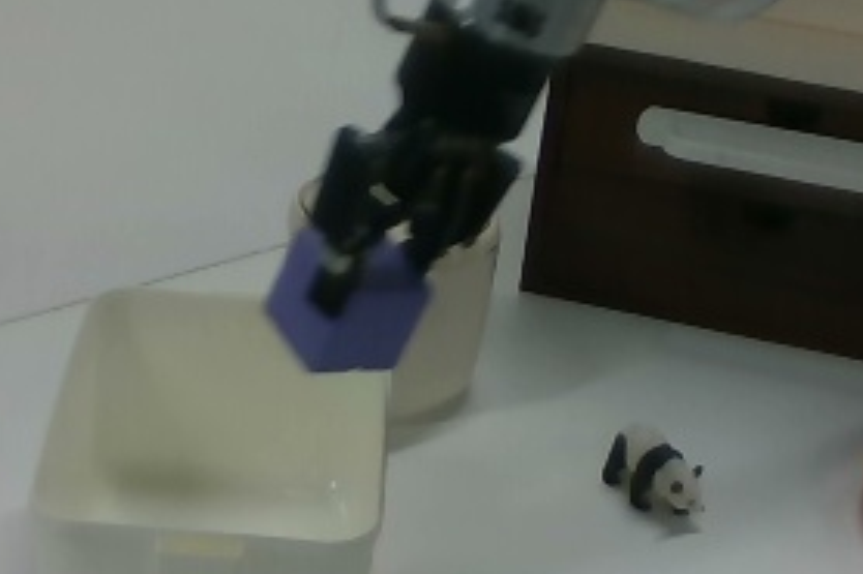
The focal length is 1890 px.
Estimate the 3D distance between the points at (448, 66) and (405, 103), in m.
0.032
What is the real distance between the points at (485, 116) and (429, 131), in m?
0.031
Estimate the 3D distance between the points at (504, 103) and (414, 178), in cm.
6.3
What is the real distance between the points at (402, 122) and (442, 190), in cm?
5.5
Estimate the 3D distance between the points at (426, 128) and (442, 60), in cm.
3.6
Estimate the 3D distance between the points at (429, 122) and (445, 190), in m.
0.056
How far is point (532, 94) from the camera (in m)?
0.965
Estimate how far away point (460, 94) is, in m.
0.954
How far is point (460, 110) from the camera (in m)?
0.957
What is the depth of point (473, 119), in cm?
95.9
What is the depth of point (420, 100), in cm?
96.3
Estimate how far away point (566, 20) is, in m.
0.937
